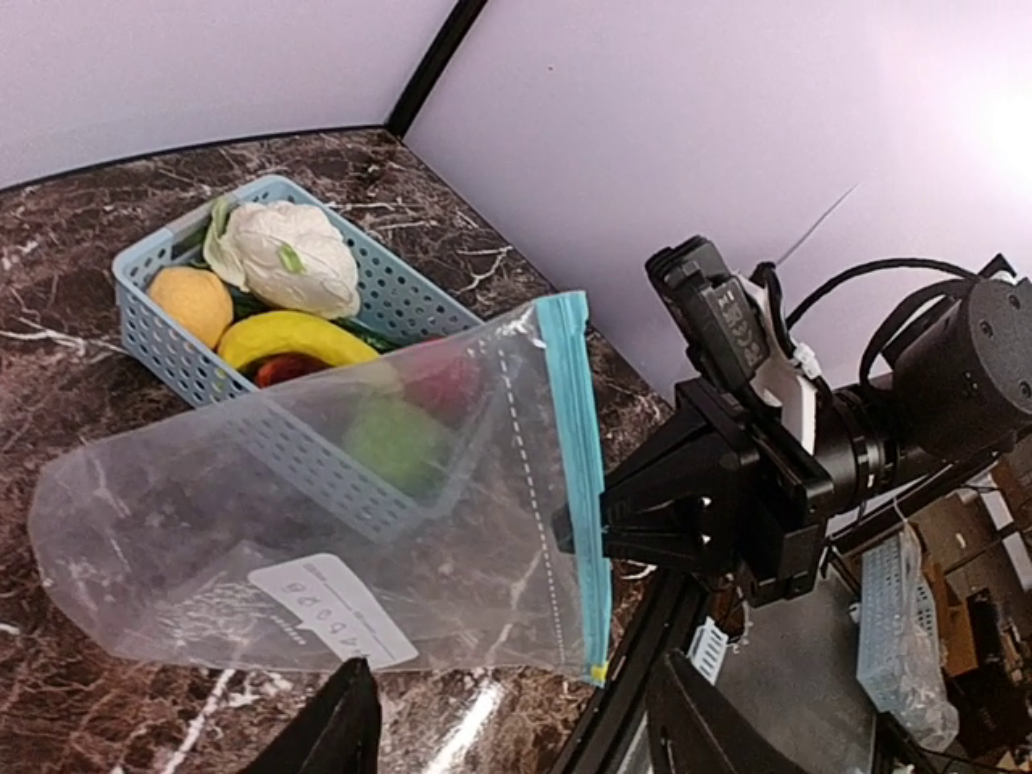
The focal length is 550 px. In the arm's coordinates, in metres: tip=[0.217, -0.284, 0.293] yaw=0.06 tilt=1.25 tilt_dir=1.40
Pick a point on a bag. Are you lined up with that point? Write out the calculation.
Bag: at (307, 516)
Going straight down, the gripper lands at: (256, 749)
Gap right in the picture: about -0.024 m, after correcting for the viewing angle (in raw pixels, the point is right of the landing spot)
Gap up in the picture: about 0.078 m
Picture right, in the arm's axes = (cos(yaw), sin(yaw)) = (cos(0.06), sin(0.06)) = (0.998, 0.060)
Picture up, in the arm's axes = (-sin(yaw), cos(yaw)) = (-0.060, 0.998)
Move = gap right * picture right + gap up * picture up = -0.024 * (0.998, 0.060) + 0.078 * (-0.060, 0.998) = (-0.029, 0.076) m
Goal = tip + move = (0.217, -0.284) + (-0.029, 0.076) = (0.188, -0.208) m
Length of the move = sqrt((-0.029)^2 + 0.076^2) = 0.081 m
Lined up (within 0.02 m)? 0.081 >= 0.02, so no
